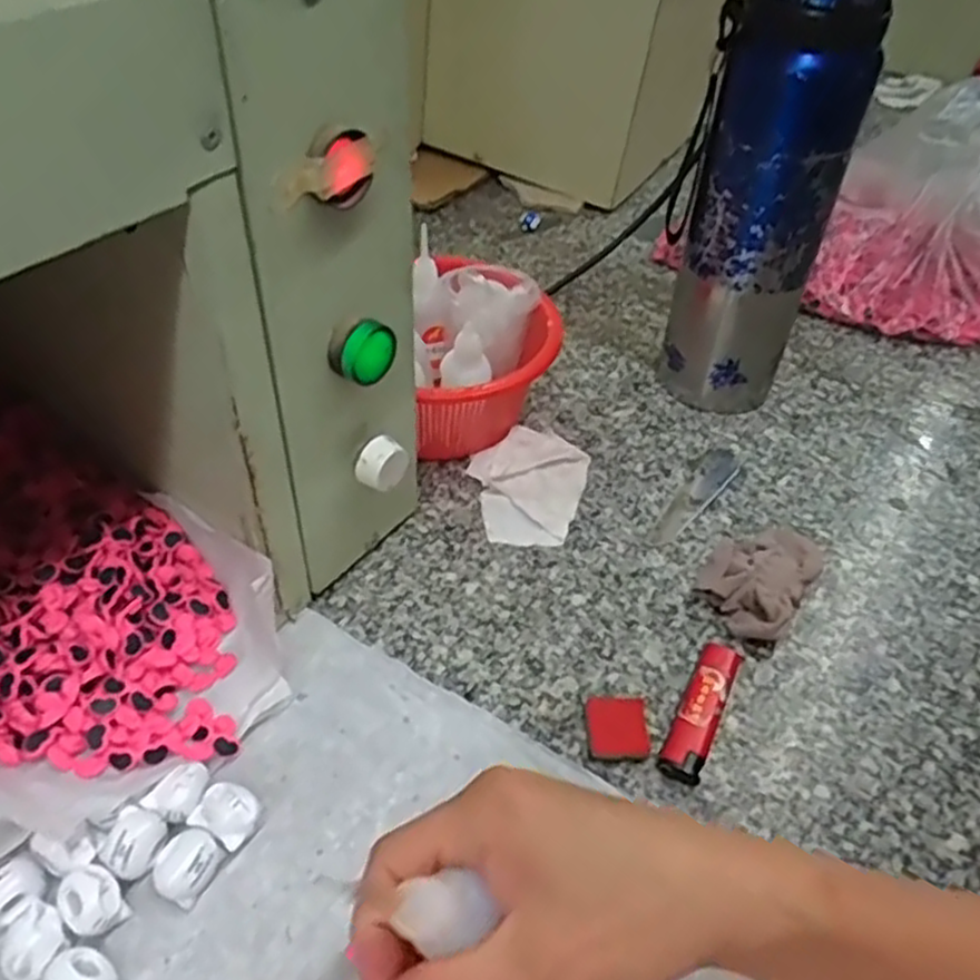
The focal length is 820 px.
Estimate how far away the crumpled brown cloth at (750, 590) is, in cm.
44.7
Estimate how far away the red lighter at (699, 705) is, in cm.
39.5
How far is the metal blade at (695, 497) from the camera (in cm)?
50.7
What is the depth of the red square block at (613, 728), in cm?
38.7
